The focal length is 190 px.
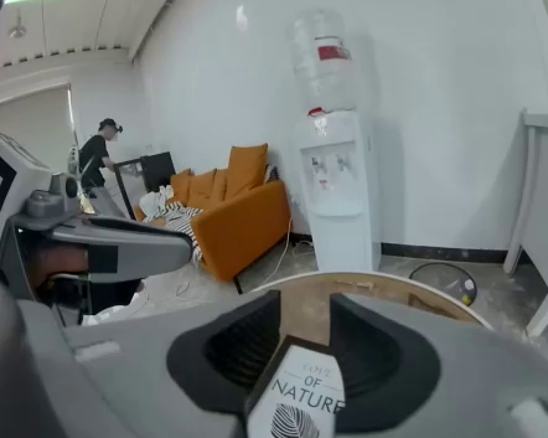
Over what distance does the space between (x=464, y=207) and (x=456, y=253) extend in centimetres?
29.4

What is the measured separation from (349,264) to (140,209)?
89.08 inches

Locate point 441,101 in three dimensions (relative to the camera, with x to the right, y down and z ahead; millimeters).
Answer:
(743, -523, 539)

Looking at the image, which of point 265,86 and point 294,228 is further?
point 294,228

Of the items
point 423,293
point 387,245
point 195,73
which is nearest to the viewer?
point 423,293

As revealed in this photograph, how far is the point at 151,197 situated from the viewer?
6.530ft

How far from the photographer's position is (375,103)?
0.739 meters

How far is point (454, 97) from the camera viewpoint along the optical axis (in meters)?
0.495

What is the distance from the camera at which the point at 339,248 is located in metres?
0.877

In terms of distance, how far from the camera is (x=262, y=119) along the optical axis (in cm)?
121.1

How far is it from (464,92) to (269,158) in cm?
121.8

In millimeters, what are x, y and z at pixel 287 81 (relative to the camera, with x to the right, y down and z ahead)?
(58, -843, 975)

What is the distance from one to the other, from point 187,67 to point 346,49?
1.703m

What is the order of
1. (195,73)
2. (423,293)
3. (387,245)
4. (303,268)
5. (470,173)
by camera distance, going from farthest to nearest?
(195,73) → (303,268) → (387,245) → (470,173) → (423,293)

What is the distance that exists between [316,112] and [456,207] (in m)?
0.860

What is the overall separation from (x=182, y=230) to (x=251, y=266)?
554 millimetres

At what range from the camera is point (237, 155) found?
4.440 ft

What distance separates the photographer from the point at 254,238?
1.172 meters

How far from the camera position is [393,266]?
37.98 inches

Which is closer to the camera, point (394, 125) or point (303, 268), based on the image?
point (394, 125)

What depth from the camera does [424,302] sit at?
311 millimetres

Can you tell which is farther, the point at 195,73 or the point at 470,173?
the point at 195,73

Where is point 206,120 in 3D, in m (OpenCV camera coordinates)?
(-0.657, -0.900, 1.599)
